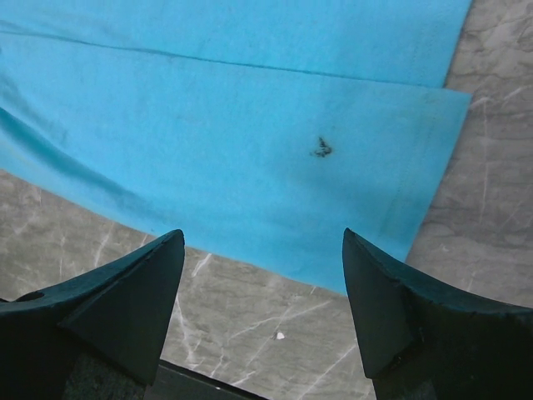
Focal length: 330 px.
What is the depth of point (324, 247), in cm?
21.8
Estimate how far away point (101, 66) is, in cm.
22.0
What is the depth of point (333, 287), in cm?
22.7
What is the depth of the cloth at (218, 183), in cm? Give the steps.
Real size ≈ 13.1 cm
Opposite edges: (209, 251), (235, 65)
Size in pixels = √((235 − 209)² + (251 − 65)²) = 188 px
Depth = focal length × real size / size in pixels = 330 × 13.1 / 188 = 23.0 cm
